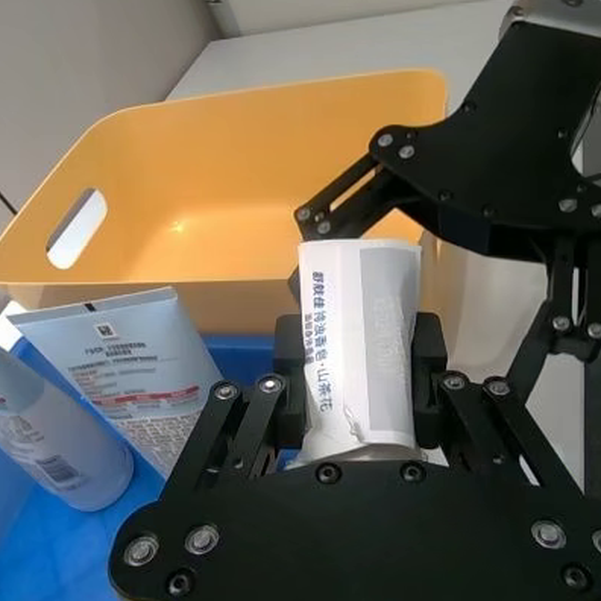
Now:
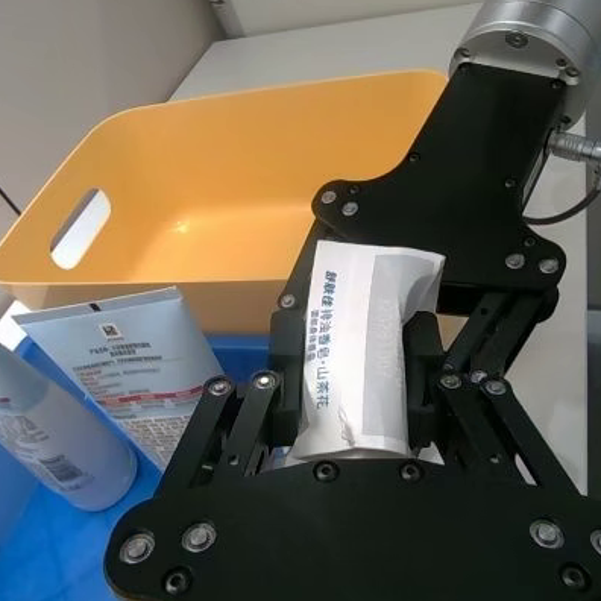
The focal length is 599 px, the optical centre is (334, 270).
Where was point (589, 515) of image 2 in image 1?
on the gripper
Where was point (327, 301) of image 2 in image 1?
[318, 302]
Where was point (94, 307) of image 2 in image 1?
[90, 307]
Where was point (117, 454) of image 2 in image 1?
[113, 454]
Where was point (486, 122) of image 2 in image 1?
moved
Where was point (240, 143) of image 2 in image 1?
[237, 142]
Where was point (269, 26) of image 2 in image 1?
[266, 25]
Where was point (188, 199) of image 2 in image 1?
[185, 198]
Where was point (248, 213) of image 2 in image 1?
[245, 212]
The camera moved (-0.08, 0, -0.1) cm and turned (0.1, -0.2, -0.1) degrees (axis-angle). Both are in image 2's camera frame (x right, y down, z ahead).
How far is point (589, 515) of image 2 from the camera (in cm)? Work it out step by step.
Same point in image 1: it moves with the camera, so can't triangulate
Depth ≈ 10.6 cm
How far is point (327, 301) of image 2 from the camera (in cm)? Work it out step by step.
Same point in image 1: (318, 302)
Lens distortion: small
With the camera's turn undone = (318, 302) rotated by (-0.1, 0.2, 0.1) degrees = (320, 303)
Disparity in x = 320 - 327 = -7 px, too small to triangulate
Depth ≈ 16.0 cm
